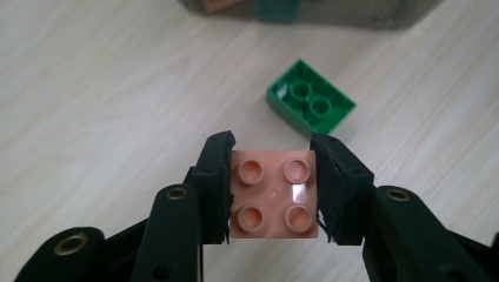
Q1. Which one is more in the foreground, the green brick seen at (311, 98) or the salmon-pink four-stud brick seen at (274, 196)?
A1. salmon-pink four-stud brick

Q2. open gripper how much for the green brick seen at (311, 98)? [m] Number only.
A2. 0.047

